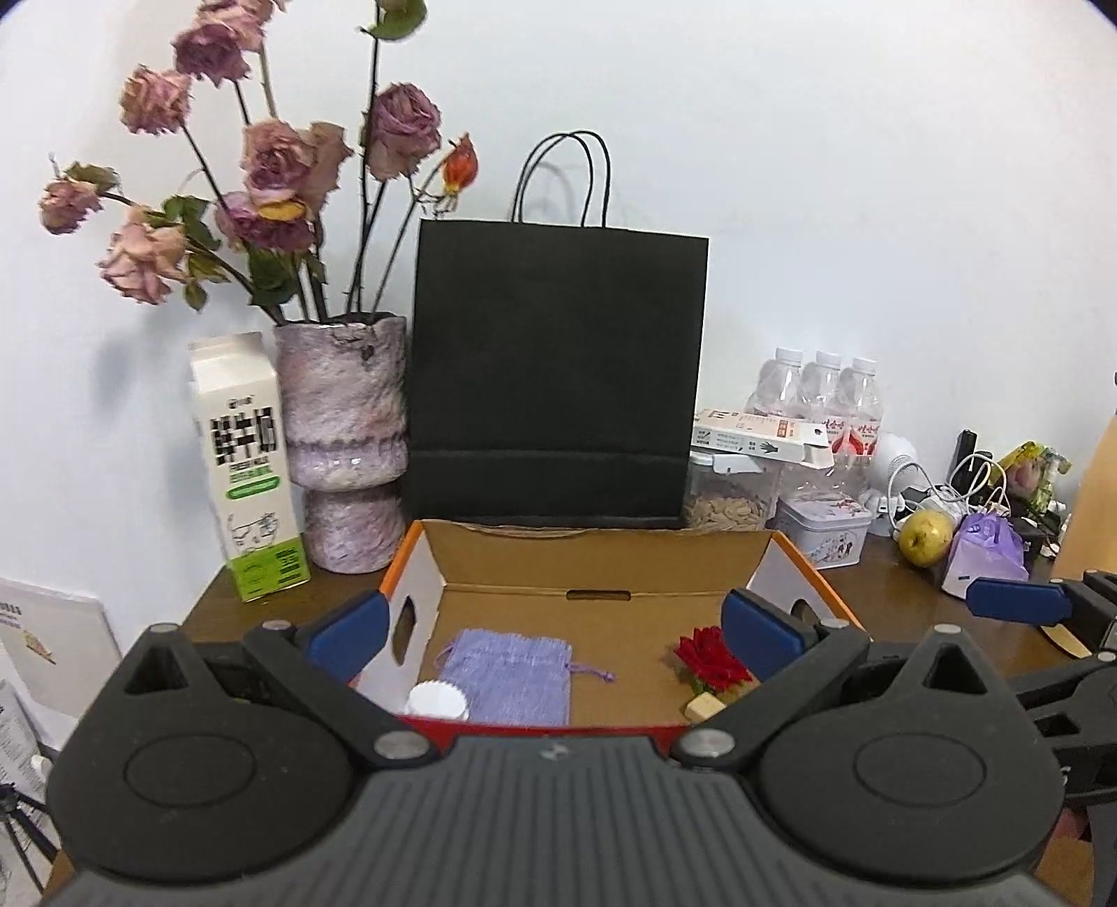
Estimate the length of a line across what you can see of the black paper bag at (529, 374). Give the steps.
Real size ~ 24.9 cm
Edge pixels: (409, 366), (695, 386)
Apparent size = sqrt((695 - 409)**2 + (386 - 366)**2) = 287 px
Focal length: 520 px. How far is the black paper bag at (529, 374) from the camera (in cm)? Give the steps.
Depth = focal length * real size / apparent size = 520 * 24.9 / 287 = 45.1 cm
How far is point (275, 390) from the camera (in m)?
0.39
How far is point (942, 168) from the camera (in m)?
0.50
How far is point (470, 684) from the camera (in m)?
0.34
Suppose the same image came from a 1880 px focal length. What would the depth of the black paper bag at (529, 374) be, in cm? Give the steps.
Depth = focal length * real size / apparent size = 1880 * 24.9 / 287 = 163.1 cm
